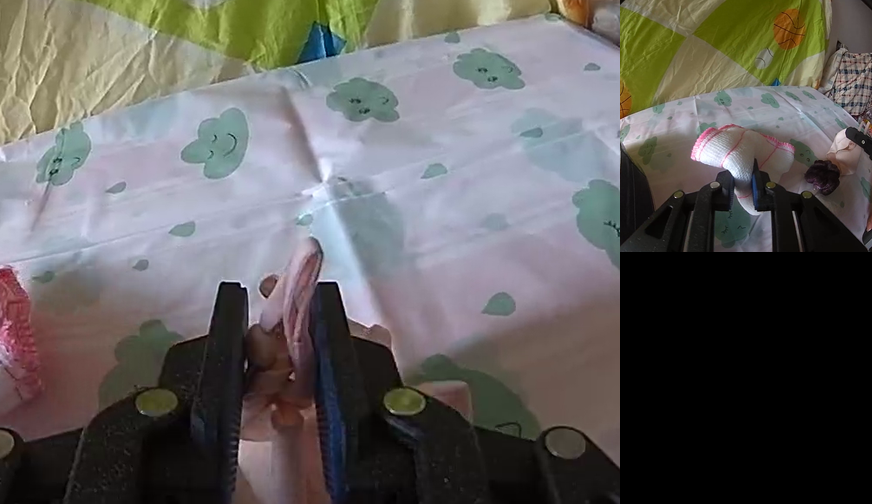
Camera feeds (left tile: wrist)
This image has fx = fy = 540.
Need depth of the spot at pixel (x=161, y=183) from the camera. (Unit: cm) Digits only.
30.2

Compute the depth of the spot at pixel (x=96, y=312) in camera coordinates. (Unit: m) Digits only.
0.231

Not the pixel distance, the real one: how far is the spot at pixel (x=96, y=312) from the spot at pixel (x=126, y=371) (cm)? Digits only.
4.1

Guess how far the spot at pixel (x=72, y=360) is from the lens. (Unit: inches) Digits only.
8.3

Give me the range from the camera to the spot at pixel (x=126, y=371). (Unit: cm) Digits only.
20.4

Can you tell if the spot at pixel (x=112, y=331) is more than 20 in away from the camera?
No.

